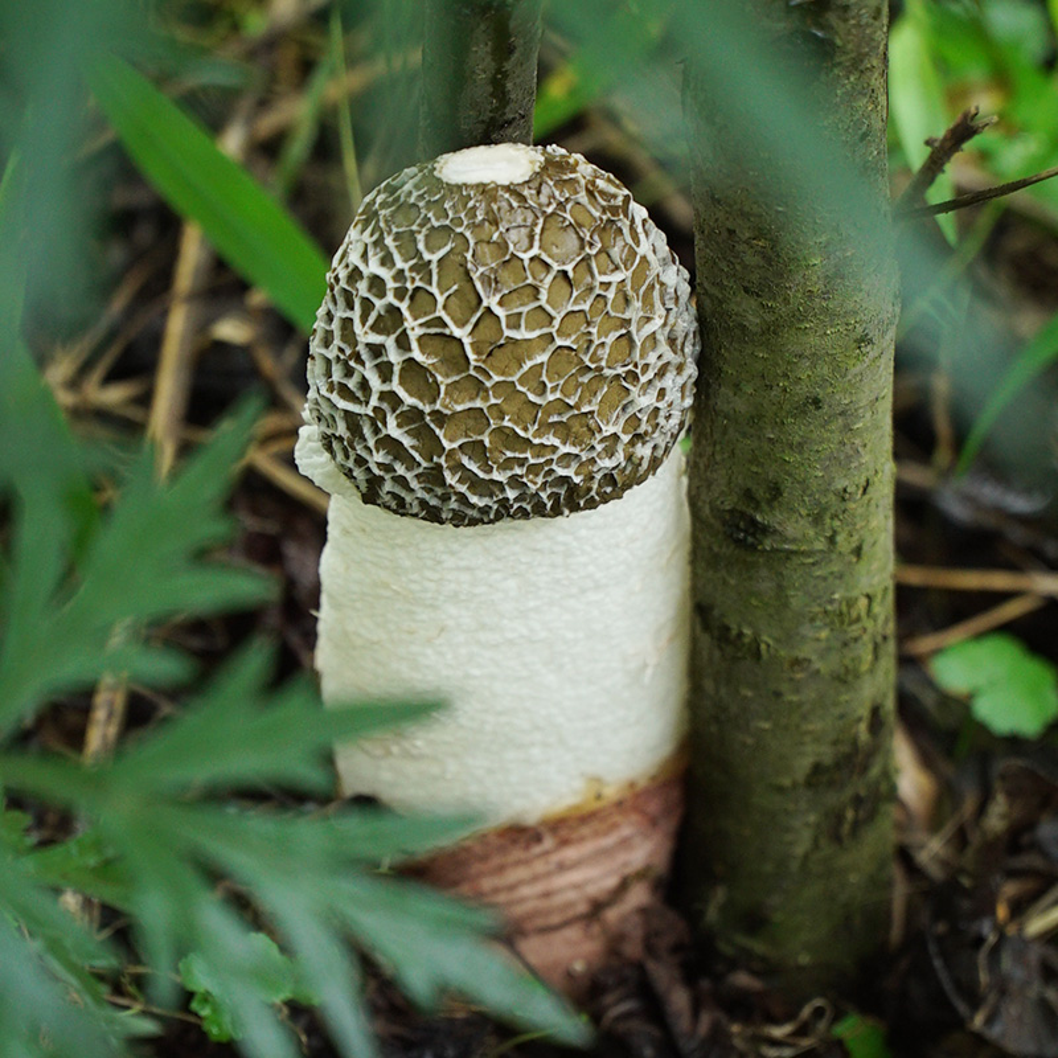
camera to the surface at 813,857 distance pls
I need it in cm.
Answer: 24.5
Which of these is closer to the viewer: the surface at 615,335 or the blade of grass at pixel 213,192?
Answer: surface at 615,335
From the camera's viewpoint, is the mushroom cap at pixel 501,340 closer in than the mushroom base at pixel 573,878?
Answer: Yes
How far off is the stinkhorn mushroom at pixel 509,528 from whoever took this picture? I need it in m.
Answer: 0.212
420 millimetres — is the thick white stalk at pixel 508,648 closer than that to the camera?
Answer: Yes
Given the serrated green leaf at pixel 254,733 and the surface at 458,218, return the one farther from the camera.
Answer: surface at 458,218
